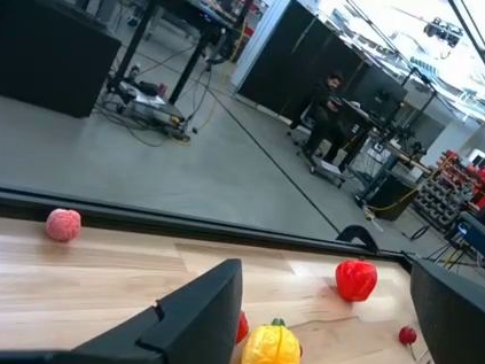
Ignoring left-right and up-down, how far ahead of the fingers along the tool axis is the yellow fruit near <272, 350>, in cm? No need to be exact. 13 cm
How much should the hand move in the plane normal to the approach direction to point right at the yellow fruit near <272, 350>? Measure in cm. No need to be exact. 3 cm left, 14 cm down
